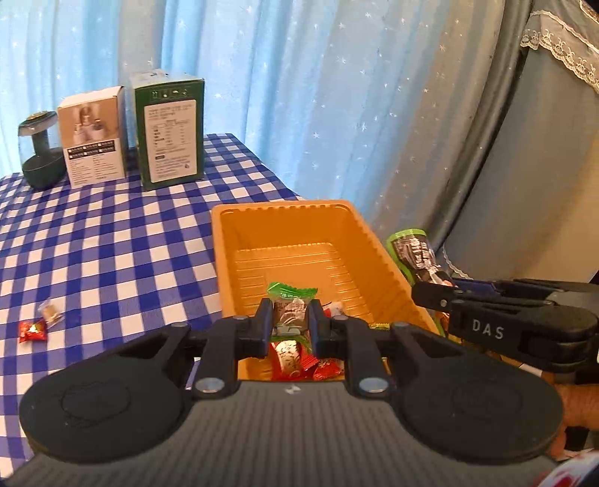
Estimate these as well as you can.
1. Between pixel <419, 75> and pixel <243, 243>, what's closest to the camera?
pixel <243, 243>
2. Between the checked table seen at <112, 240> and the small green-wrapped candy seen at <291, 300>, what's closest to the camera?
small green-wrapped candy
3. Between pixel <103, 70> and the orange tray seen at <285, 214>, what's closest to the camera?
orange tray seen at <285, 214>
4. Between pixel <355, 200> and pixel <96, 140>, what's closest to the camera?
pixel <96, 140>
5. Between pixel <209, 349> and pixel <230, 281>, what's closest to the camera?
pixel <209, 349>
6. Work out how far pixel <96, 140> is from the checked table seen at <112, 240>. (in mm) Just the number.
230
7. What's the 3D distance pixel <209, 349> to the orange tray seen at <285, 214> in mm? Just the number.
329
